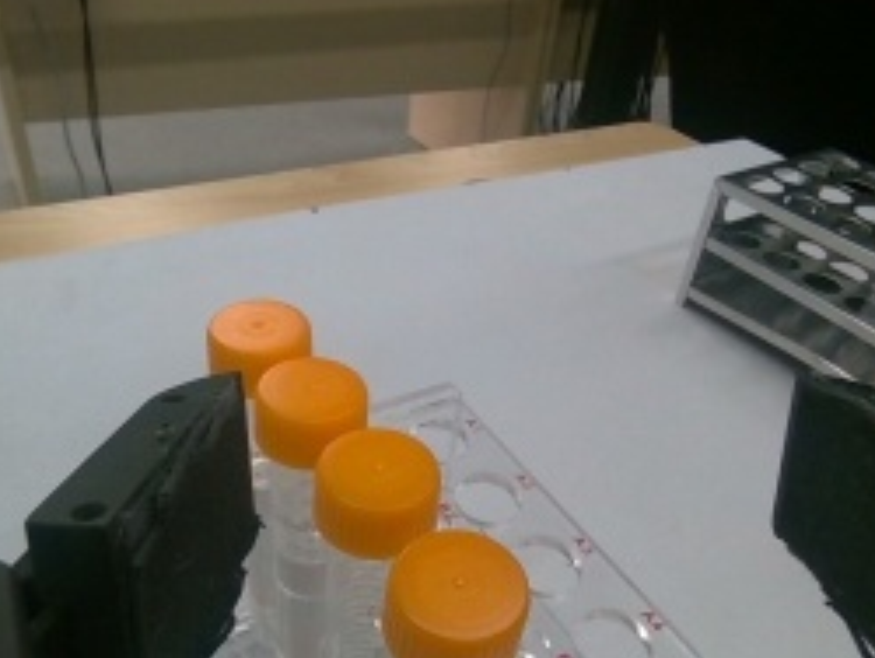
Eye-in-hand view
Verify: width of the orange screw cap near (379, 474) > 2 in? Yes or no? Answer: No
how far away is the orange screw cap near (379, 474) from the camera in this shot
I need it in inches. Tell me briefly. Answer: Roughly 4.9 in.
